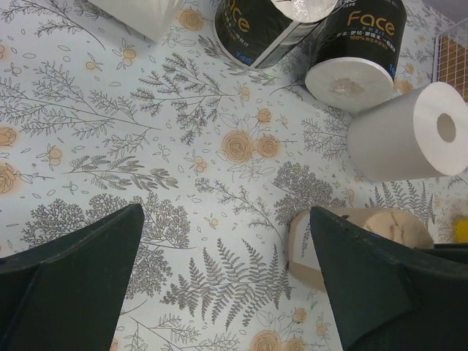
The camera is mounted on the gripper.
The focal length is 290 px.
Input: Which lateral direction should the end effector move to line up with the plain white paper-towel roll located at (412, 137)?
a) left
b) right
Output: b
Input: Starting from the tan paper towel roll located at (395, 224), which way in the image do you go to reach the plain white paper-towel roll located at (412, 137): up or down?
a) down
b) up
Output: b
Input: i'm wondering: would 10 centimeters forward leave the fingertips short of the tan paper towel roll located at (395, 224)?
a) No
b) Yes
Output: a
Input: Which way sideways should the tan paper towel roll located at (395, 224) move so that it sits halfway across the photo horizontally?
a) left
b) right
Output: a
